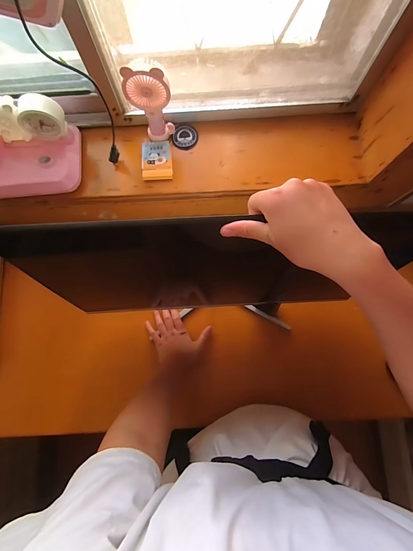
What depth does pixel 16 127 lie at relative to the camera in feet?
1.75

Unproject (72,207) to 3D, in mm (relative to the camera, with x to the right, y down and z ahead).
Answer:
(-302, -154, 631)

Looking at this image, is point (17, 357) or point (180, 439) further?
point (180, 439)

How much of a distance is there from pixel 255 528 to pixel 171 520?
0.212ft

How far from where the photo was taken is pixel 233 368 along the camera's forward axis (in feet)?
2.19

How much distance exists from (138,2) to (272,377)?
1033 millimetres

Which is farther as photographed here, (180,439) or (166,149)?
(180,439)

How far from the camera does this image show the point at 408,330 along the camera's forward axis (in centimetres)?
25.4

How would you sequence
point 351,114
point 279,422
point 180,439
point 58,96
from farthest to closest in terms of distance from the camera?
point 180,439 → point 351,114 → point 58,96 → point 279,422

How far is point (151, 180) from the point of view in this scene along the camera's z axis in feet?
1.99

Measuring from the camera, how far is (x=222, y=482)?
26.7 centimetres

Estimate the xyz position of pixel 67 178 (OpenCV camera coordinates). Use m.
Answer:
(-0.285, -0.199, 0.575)

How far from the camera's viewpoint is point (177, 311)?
662 millimetres

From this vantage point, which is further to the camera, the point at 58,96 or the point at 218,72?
the point at 218,72

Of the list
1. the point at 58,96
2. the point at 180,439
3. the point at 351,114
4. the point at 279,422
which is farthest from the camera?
the point at 180,439

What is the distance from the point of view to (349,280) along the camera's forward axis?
0.25 m

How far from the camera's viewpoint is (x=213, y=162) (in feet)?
2.02

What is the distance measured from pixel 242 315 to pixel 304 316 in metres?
0.14

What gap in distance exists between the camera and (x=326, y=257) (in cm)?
25.3

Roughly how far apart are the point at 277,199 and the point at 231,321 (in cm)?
43.9

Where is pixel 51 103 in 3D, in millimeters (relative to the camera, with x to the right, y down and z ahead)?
(-288, -319, 521)

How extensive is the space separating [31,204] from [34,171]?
7.5cm

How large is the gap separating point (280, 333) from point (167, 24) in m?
0.88
